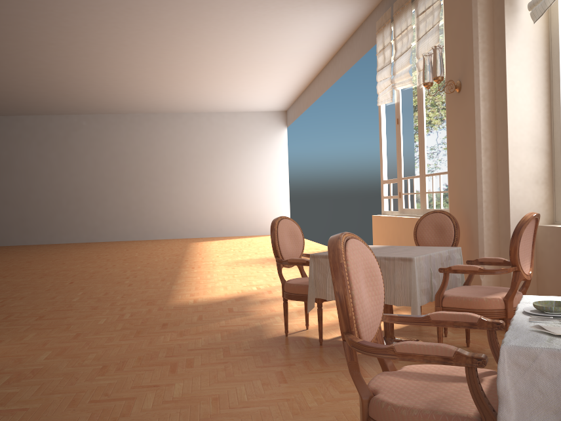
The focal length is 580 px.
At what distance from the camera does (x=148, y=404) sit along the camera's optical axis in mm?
3045

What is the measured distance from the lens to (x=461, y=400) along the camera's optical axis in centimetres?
173

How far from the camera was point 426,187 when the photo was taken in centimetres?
699

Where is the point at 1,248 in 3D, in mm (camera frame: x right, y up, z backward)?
(-8122, -1098, -16795)

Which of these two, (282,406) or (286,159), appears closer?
(282,406)

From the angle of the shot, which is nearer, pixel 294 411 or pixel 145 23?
pixel 294 411

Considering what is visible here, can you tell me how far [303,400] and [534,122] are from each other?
2.83 m

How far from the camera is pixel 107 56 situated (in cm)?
1132

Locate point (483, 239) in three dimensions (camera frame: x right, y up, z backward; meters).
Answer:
(1.60, -0.23, -4.59)

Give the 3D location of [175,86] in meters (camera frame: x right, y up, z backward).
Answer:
(-2.60, 3.07, -14.35)

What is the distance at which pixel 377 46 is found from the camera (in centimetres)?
856

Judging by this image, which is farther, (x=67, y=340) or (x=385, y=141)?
(x=385, y=141)

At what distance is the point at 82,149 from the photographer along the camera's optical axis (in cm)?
1808

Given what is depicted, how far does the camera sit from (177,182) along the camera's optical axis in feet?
60.6

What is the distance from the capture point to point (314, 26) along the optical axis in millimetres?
9896

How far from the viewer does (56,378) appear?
359 cm

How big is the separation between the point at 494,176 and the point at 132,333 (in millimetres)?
3186

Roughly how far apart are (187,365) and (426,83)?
3000mm

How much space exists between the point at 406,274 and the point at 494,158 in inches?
61.9

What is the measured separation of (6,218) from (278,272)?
15749 mm

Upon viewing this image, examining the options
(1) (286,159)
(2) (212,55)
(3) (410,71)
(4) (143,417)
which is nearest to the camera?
(4) (143,417)

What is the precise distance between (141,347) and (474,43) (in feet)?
11.4

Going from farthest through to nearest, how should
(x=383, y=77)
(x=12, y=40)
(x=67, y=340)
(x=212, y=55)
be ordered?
(x=212, y=55) > (x=12, y=40) > (x=383, y=77) > (x=67, y=340)
